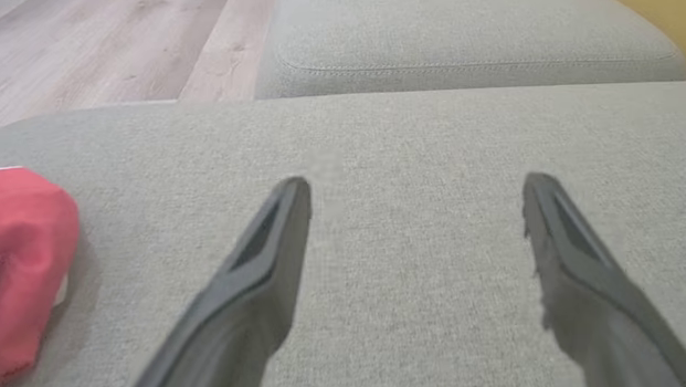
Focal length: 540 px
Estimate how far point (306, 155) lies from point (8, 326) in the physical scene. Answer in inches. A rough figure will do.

8 inches

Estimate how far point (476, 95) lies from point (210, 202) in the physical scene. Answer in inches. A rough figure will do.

10 inches

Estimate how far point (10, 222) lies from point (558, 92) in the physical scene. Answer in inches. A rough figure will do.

16 inches

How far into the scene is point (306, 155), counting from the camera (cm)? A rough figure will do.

38 centimeters

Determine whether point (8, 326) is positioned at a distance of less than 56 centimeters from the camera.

Yes

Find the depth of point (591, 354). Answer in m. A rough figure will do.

0.08 meters

